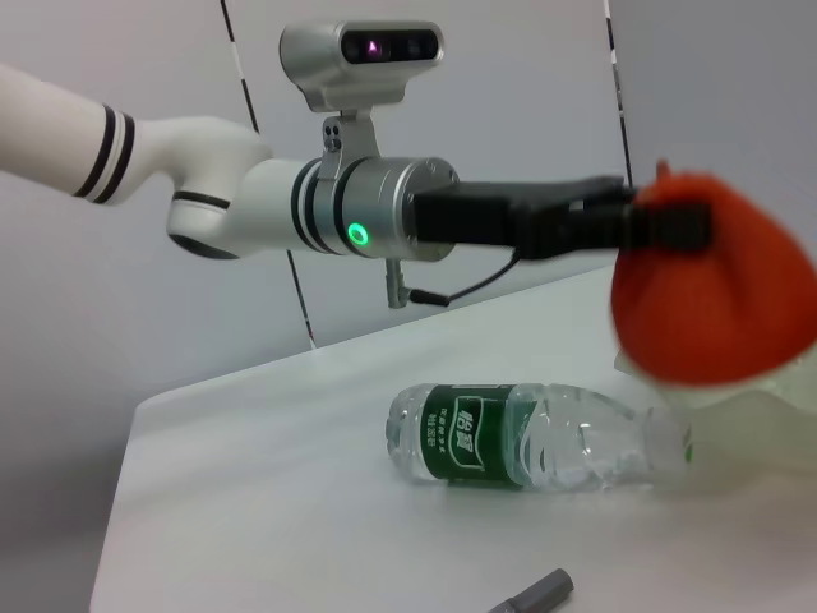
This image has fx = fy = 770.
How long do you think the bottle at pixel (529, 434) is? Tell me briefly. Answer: Roughly 18.1 cm at its longest.
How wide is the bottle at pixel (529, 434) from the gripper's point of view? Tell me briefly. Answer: Around 6.0 cm across.
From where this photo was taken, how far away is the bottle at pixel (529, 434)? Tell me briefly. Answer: 44.0 cm from the camera.
